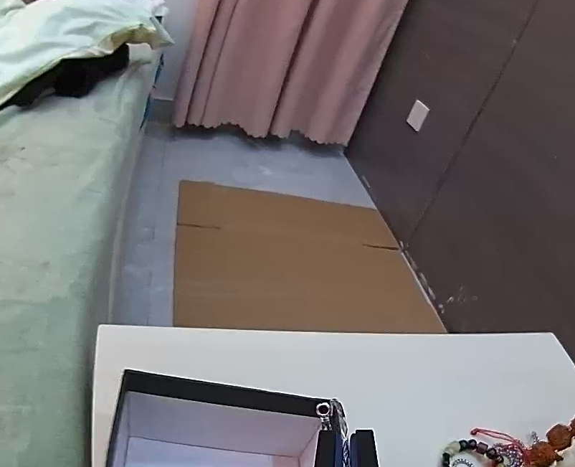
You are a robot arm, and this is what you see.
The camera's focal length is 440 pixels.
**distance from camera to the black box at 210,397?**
Roughly 19.5 centimeters.

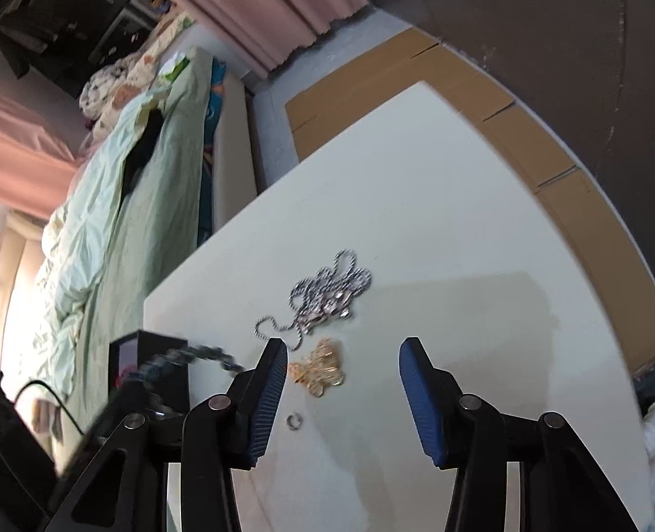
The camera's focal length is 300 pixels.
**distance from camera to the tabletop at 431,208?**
Roughly 17.7 centimeters.

